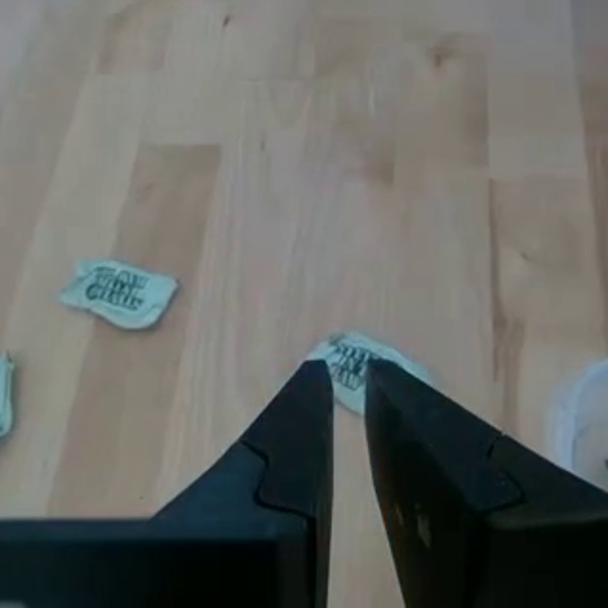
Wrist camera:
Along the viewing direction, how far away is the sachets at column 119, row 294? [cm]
Estimated at 30.7 cm.

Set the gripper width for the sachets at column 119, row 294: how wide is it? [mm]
Around 30 mm, I'd say.

